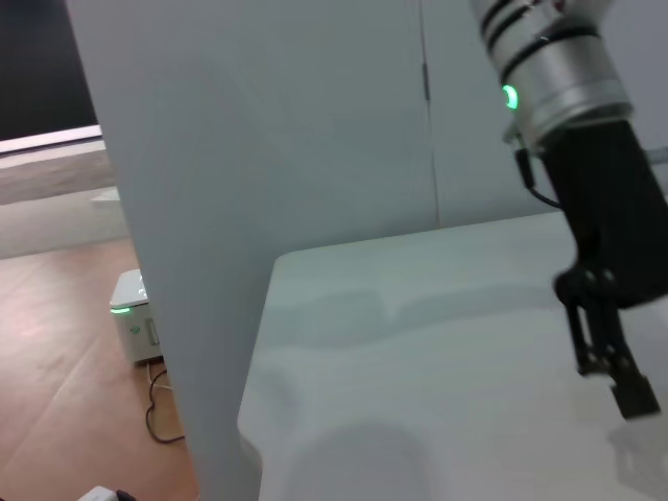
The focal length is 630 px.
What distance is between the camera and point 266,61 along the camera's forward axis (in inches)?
27.58

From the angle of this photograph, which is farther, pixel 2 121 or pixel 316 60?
pixel 2 121

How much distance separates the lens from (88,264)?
301.5 cm

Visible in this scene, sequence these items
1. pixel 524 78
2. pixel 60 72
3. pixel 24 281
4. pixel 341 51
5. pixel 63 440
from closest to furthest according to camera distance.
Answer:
pixel 524 78
pixel 341 51
pixel 63 440
pixel 24 281
pixel 60 72

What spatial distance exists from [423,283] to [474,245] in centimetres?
11.5

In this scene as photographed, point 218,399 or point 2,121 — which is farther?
point 2,121

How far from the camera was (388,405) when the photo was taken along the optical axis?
44.2 centimetres

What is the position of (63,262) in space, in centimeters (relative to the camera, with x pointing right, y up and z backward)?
(-134.5, -5.0, -308.4)

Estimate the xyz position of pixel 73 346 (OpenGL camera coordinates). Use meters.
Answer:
(-0.938, -0.330, -2.235)

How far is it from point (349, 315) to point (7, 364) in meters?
1.971

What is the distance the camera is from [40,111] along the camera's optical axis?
12.685ft

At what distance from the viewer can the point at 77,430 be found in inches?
69.05

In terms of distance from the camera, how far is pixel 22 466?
5.342 ft

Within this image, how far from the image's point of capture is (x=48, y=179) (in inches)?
160.53

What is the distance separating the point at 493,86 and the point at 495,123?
0.044m

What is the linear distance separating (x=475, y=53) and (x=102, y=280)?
7.956 ft

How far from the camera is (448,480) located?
1.206 ft

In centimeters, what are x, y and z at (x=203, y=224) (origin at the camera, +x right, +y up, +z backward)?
(-16.5, 3.3, -75.7)

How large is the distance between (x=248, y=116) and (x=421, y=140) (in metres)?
0.203

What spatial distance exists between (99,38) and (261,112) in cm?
18.4

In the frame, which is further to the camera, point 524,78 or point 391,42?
point 391,42

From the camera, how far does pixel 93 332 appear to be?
2319mm

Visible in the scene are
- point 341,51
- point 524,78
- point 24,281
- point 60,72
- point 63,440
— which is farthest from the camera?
point 60,72
